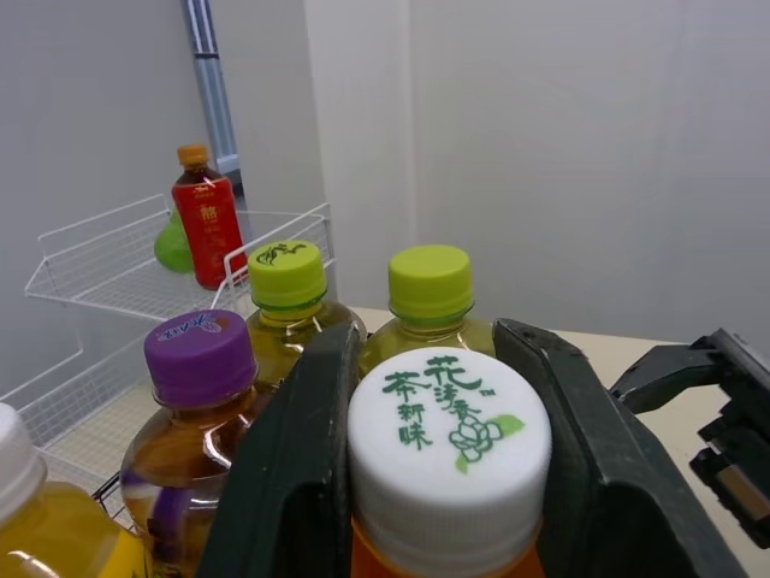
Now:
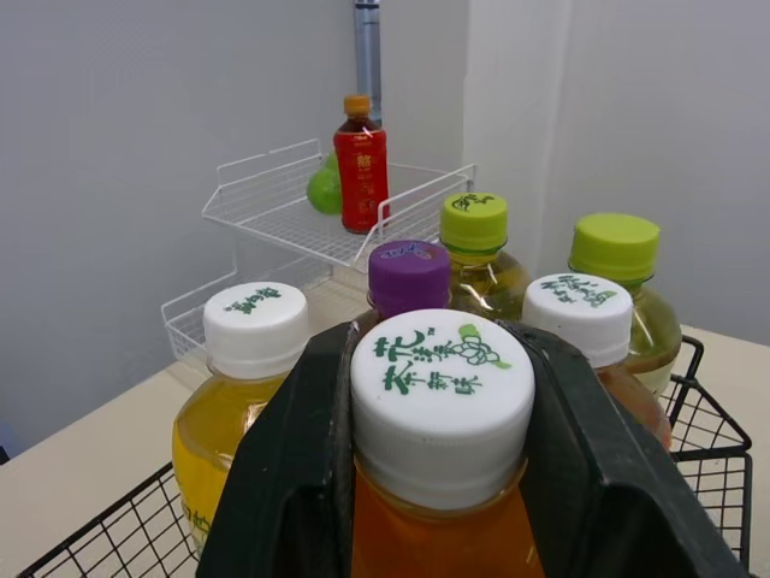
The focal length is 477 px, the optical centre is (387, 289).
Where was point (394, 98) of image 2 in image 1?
[248, 145]
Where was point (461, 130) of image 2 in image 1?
[320, 172]
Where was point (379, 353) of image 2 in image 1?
moved
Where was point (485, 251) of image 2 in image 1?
[303, 304]
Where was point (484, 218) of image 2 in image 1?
[294, 270]
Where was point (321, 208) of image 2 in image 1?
[174, 268]
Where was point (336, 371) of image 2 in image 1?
on the gripper
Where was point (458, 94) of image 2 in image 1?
[312, 137]
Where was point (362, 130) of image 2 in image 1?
[203, 181]
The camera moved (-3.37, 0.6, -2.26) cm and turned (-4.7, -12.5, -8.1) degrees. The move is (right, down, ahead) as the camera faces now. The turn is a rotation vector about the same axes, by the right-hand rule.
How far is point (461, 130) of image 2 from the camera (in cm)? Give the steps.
Match in image 1: (320, 172)
Lens distortion: small
Corrected for the turn = (320, 172) rotated by (4.7, 12.5, 8.1) degrees = (444, 129)
Disparity in x = 444 - 461 = -17 px
Pixels from centre = 444 - 387 = 57 px
Depth = (focal length * move right - pixels from centre * move ahead) / disparity = (477 * (-3.37) - 57 * (-2.26)) / (-17) = (-1607.49 - (-128.82)) / (-17) = -1478.67 / (-17) = 87.0 cm
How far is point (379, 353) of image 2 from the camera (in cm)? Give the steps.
Match in image 1: it moved, so can't triangulate
Depth by eye ~ 8.1 cm
